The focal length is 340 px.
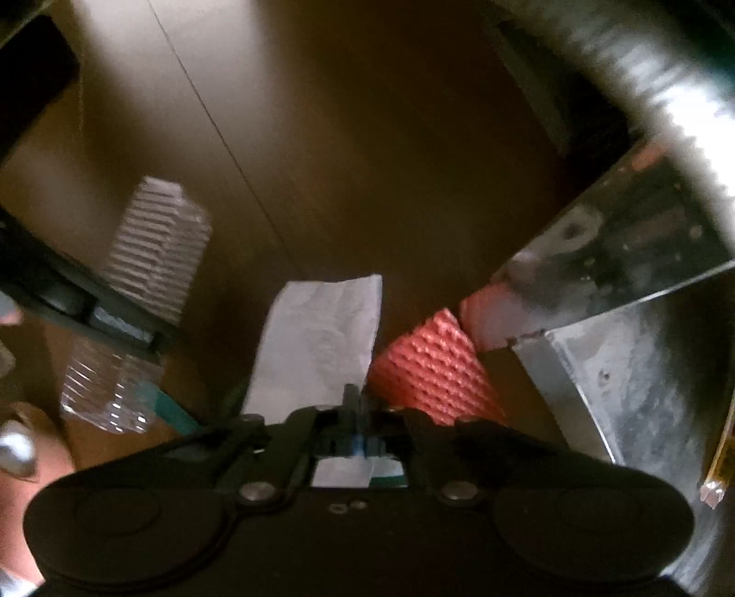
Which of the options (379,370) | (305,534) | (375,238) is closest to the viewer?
(305,534)

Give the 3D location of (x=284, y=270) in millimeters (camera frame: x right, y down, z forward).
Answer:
(-54, -28, 234)

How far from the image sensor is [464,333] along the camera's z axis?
198 millimetres

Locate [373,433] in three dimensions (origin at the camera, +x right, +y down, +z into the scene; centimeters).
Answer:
(0.4, 3.7, 9.9)

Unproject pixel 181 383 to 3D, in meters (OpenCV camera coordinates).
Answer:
(-0.126, 0.051, 0.212)

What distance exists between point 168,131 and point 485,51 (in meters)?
0.367

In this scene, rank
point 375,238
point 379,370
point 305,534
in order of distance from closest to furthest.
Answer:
point 305,534 → point 379,370 → point 375,238

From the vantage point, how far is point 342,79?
0.909ft

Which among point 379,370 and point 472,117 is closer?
point 379,370

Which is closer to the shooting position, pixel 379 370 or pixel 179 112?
pixel 379 370

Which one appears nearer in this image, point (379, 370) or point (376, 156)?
point (379, 370)

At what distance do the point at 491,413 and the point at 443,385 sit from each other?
0.123ft

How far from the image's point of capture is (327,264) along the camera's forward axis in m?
0.236

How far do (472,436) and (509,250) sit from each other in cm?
20.6

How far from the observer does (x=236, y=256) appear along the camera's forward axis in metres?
0.235

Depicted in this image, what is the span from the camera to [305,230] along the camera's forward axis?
241 millimetres

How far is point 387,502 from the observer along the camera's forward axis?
0.177 ft

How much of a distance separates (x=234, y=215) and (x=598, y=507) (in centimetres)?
26.5

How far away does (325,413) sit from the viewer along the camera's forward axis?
0.102 m

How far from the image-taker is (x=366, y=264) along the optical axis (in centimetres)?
23.7

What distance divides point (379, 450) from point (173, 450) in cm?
6.0

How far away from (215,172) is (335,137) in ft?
0.342

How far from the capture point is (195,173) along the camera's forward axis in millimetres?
248
